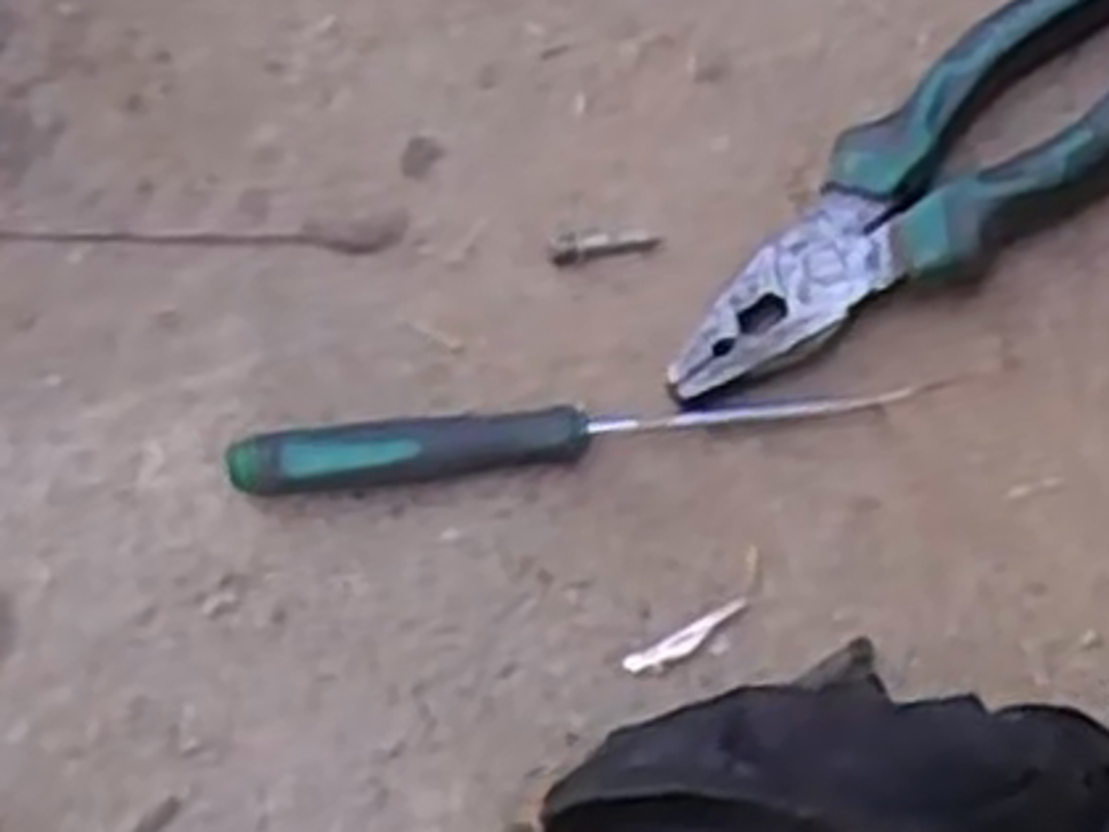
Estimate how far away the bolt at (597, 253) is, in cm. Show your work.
Opposite edges: (547, 256), (661, 237)
True size parallel to the image plane: about 3.1 cm
Apparent size = sqrt((661 - 547)^2 + (256 - 237)^2) = 116 px
Focal length: about 1920 px
Depth = focal length * true size / apparent size = 1920 * 3.1 / 116 = 51.3 cm
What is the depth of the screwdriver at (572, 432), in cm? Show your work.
Opposite edges: (224, 463), (912, 397)
True size parallel to the image plane: about 17.5 cm
Apparent size = sqrt((912 - 224)^2 + (463 - 397)^2) = 691 px
Depth = focal length * true size / apparent size = 1920 * 17.5 / 691 = 48.6 cm
